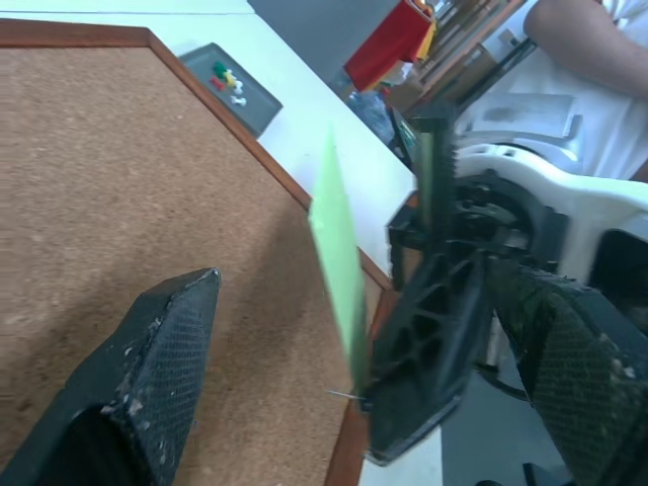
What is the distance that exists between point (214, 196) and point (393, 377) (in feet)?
0.594

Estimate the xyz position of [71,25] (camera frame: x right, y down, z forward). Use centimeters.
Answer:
(-15.6, -13.6, 24.2)

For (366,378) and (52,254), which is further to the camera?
(52,254)

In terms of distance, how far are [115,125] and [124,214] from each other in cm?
6.5

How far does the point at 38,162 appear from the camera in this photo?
0.174 m

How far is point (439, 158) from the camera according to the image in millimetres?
116

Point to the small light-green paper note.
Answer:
[340, 267]

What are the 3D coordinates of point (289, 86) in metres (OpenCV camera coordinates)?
(-0.044, -0.199, 0.496)

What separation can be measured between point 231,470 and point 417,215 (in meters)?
0.121

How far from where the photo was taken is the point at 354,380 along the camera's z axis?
93 millimetres

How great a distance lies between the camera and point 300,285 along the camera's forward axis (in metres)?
0.252

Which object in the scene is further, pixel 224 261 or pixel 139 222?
pixel 224 261

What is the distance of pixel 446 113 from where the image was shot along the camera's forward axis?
112 mm

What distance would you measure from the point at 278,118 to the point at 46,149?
0.886 feet

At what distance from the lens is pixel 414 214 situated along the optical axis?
14.2 centimetres

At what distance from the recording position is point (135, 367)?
0.060 m

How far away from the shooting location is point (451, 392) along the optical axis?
0.095 metres

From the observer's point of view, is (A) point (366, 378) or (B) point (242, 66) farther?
(B) point (242, 66)
